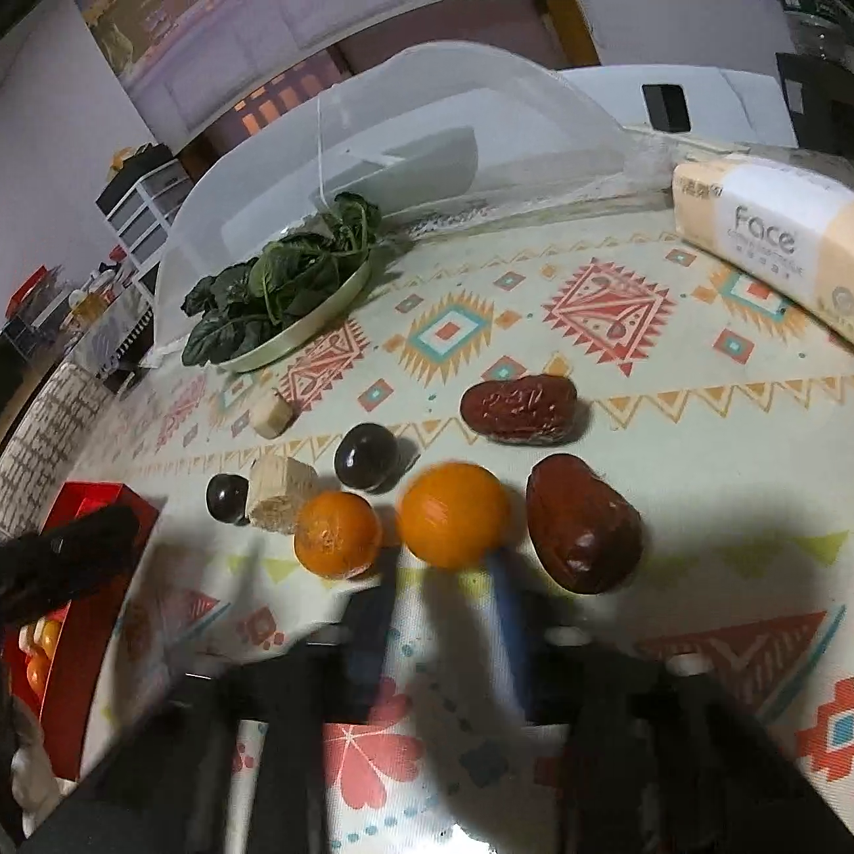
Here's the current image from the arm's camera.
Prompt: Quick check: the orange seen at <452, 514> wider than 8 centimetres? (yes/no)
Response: No.

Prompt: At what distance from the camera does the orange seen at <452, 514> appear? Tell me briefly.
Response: Somewhere near 11.2 centimetres.

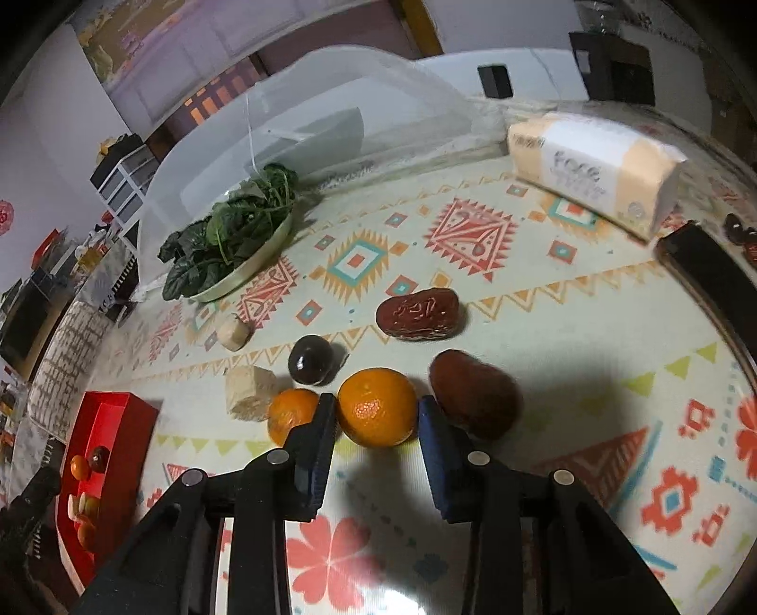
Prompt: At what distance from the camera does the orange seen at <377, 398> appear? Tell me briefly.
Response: Somewhere near 10.7 centimetres.

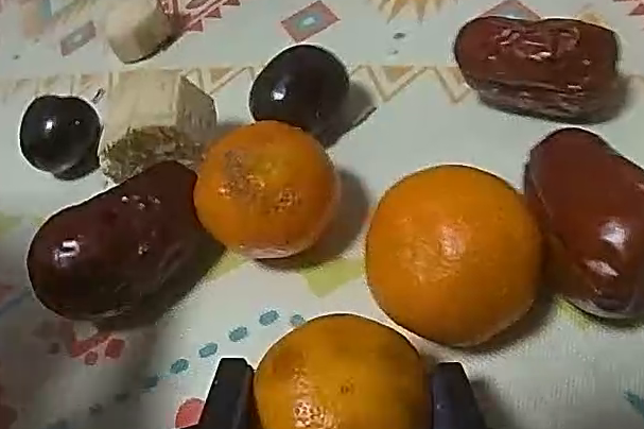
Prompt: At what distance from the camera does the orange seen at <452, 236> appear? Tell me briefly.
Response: Somewhere near 11.5 centimetres.

